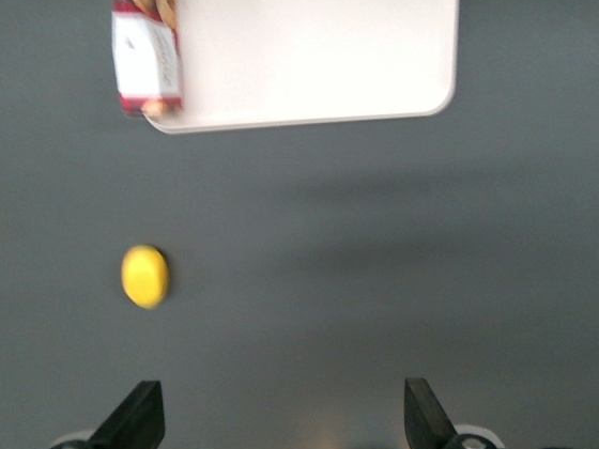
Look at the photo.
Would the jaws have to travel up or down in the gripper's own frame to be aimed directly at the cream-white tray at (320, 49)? up
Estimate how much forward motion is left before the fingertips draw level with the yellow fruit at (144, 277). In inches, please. 15 inches
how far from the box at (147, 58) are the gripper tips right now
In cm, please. 42 centimetres
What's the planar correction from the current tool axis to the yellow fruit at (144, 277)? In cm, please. left 20 centimetres, then down 5 centimetres
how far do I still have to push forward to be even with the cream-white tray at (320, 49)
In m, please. 0.37 metres
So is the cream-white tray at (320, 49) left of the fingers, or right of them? right
